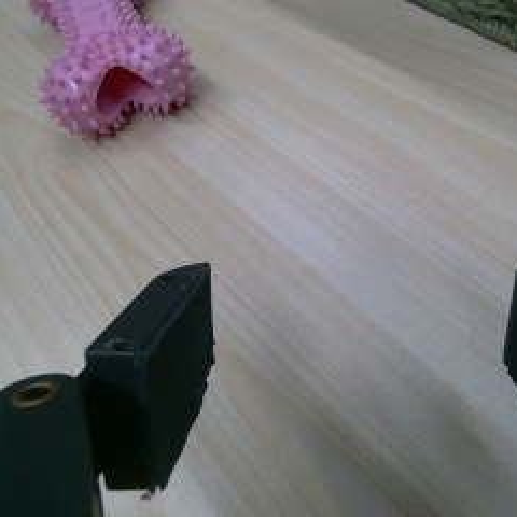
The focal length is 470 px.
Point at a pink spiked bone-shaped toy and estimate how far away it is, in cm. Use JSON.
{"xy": [121, 70], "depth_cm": 18.4}
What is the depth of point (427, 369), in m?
0.131
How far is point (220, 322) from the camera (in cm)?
14.6
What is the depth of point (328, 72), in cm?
20.0
